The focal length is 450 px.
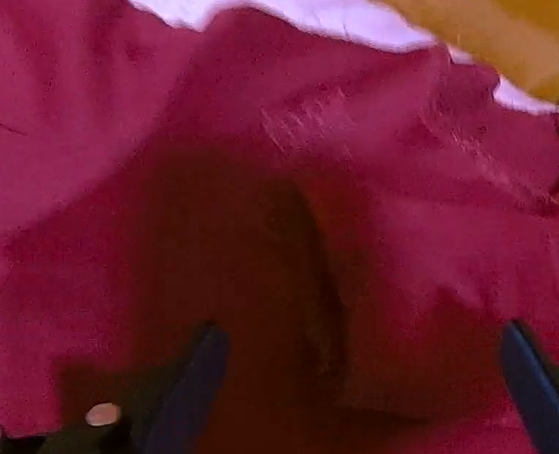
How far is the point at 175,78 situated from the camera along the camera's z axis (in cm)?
19.1

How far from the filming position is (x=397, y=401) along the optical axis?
14.4 cm

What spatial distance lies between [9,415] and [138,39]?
0.559 ft

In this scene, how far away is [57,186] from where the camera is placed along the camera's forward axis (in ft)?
0.509

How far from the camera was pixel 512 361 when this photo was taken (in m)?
0.093

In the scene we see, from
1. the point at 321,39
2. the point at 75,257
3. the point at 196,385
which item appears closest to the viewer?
the point at 196,385

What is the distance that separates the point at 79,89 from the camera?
0.574 feet

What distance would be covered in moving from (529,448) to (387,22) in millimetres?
278

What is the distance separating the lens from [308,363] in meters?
0.148

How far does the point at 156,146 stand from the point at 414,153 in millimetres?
127

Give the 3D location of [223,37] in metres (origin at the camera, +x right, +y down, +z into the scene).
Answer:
(-0.031, -0.093, 0.209)

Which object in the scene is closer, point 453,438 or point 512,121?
point 453,438

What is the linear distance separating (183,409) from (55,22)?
181mm

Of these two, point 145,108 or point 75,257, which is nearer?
point 75,257

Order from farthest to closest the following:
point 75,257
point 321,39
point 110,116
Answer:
1. point 321,39
2. point 110,116
3. point 75,257

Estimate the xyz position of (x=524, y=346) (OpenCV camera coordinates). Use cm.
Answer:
(5.4, 2.8, 8.8)

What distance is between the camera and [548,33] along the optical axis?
1.023 feet

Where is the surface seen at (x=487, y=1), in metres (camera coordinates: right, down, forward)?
(0.165, -0.188, 0.307)

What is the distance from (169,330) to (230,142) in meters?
0.084

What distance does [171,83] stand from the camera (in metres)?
0.190

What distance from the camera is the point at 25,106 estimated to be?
0.165 m

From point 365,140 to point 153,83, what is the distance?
0.103 meters
